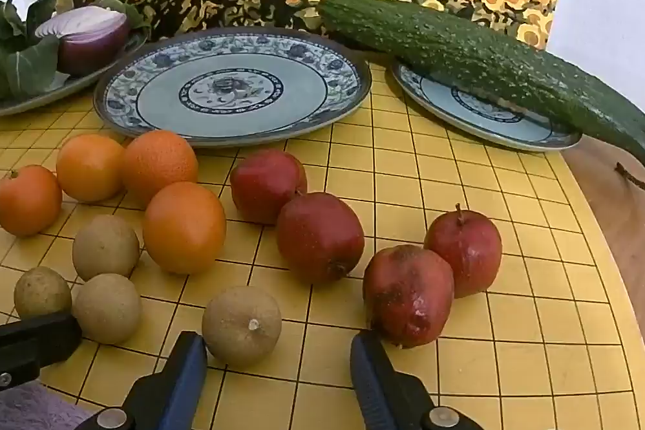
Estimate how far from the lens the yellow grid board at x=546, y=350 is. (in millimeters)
124 mm
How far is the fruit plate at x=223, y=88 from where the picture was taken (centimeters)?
24.5 cm
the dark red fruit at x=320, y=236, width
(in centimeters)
2.9 cm
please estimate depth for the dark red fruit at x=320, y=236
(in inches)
5.2 in
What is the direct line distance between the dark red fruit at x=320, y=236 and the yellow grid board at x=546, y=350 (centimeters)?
9.9 cm
